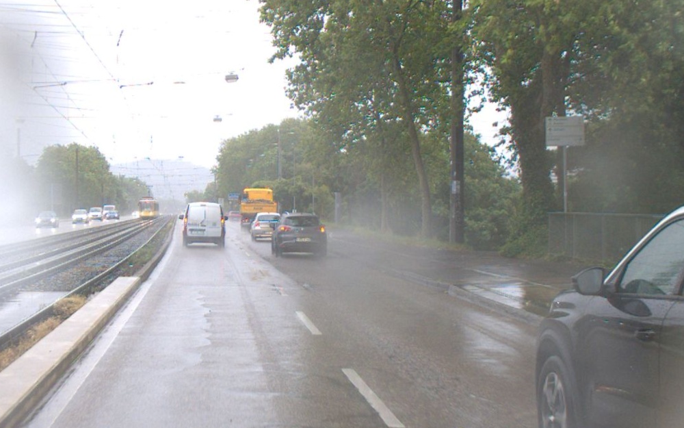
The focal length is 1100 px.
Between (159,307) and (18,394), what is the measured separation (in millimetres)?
8872

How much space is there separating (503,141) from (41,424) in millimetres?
30036

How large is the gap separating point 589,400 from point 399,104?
47.1 metres

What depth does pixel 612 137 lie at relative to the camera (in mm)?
28634

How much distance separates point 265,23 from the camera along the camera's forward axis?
36755 mm

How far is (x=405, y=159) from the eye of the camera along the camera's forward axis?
5263cm

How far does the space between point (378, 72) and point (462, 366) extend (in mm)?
31764

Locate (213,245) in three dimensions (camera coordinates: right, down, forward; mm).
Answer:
(-5136, 1200, 44128)

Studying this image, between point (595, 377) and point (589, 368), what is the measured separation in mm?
67

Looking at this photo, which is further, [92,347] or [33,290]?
[33,290]

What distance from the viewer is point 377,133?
175ft

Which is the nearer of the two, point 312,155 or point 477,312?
point 477,312

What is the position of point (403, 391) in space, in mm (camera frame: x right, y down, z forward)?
(519, 1451, 9586)

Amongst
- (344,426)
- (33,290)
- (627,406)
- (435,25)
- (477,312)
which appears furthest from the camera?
(435,25)

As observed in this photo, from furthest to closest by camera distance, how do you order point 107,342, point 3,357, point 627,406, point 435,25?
point 435,25, point 107,342, point 3,357, point 627,406

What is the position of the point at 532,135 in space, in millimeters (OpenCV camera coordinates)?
(5475, -2143, 32484)

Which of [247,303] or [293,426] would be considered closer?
[293,426]

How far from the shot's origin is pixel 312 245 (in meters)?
35.8

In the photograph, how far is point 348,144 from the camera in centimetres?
5279

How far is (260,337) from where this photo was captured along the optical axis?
44.4 ft

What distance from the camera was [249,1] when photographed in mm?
31472

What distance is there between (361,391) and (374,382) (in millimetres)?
456

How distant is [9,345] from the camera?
13.2m
